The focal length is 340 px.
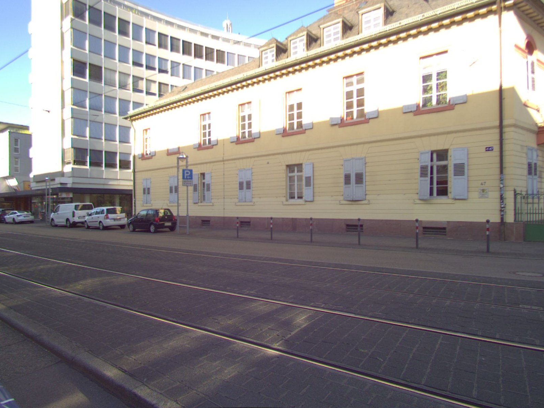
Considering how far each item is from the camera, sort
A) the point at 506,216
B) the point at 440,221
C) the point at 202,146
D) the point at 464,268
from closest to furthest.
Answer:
the point at 464,268 → the point at 506,216 → the point at 440,221 → the point at 202,146

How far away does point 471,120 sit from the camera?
14.1 m

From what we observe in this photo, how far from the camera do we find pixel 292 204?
61.9 ft

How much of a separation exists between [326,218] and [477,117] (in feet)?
25.1

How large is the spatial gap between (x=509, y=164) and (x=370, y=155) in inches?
208

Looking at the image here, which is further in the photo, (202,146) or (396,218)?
(202,146)

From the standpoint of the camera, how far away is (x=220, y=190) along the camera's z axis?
22150 millimetres

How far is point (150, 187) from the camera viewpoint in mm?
26716

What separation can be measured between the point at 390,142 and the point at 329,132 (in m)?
3.09

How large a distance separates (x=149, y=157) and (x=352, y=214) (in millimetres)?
17343

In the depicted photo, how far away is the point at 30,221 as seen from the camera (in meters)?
34.9

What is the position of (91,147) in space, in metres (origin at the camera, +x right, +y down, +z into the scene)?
(-20.71, -6.33, 37.51)

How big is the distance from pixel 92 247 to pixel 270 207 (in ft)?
32.9

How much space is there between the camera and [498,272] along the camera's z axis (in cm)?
762

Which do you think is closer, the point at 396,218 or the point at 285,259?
the point at 285,259

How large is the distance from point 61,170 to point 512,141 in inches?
1578

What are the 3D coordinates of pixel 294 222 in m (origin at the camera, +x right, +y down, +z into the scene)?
(1.23, 0.99, 18.77)

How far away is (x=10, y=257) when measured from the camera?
9.72m

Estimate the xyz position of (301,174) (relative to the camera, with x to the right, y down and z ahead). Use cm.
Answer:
(157, -157, 1886)

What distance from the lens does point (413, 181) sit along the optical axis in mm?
15331

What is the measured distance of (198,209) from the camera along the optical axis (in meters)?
23.4

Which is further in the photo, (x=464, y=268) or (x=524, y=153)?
(x=524, y=153)

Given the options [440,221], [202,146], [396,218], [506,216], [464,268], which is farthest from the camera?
[202,146]
